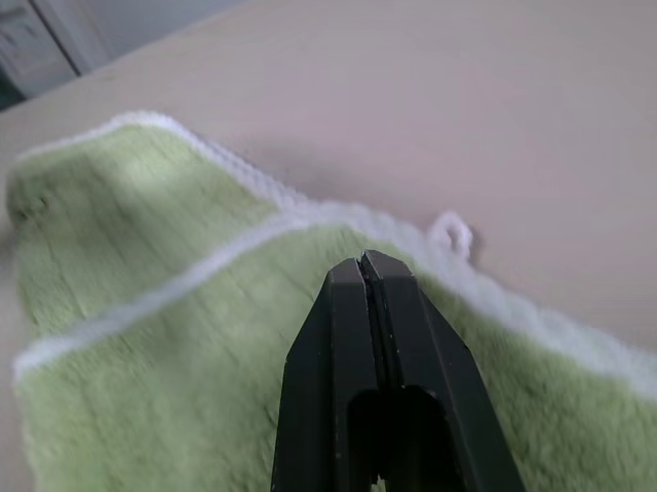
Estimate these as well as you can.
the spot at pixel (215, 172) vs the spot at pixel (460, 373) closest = the spot at pixel (460, 373)
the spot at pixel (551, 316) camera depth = 92 mm
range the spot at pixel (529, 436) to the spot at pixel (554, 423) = 5 mm
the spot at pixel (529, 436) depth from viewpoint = 70 mm
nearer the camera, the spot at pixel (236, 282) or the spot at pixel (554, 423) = the spot at pixel (554, 423)
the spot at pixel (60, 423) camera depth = 94 mm
